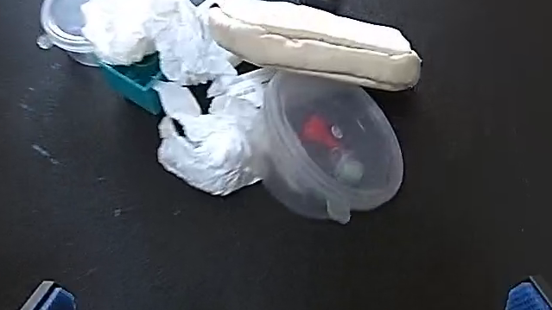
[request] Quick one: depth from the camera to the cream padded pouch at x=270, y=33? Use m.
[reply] 0.186
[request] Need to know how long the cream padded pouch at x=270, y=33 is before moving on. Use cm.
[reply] 8.2
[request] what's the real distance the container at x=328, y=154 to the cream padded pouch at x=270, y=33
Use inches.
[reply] 1.9
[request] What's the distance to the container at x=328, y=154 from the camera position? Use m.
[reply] 0.197
